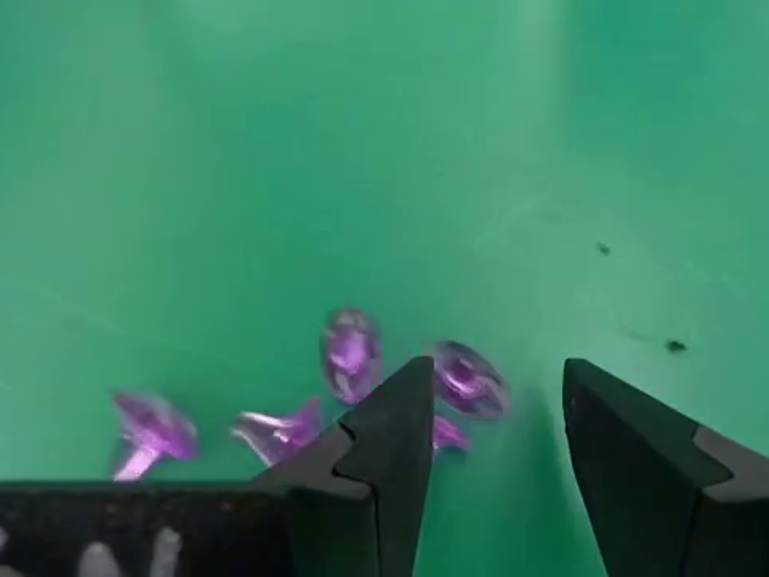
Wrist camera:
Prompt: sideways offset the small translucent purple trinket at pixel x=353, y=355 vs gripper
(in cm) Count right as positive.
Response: -3.5

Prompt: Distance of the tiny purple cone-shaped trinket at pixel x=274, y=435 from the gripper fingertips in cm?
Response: 5.8

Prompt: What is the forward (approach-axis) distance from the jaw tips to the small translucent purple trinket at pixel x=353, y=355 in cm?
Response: 2.2

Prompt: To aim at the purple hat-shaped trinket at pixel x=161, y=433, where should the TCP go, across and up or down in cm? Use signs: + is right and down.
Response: (-8.1, +2.1)

